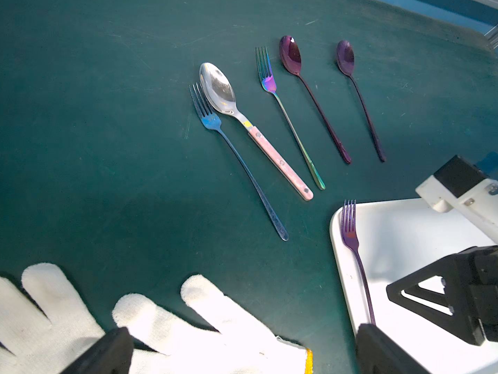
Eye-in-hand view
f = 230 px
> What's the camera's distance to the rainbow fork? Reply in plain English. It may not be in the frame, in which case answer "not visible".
Close to 34.0 cm.
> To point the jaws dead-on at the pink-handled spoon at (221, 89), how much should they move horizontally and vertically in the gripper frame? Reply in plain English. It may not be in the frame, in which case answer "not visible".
2.9 cm to the left and 6.3 cm up should do it.
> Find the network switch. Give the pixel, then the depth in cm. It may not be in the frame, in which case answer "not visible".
not visible
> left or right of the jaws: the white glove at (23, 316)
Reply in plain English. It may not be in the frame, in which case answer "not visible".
Left, no doubt.
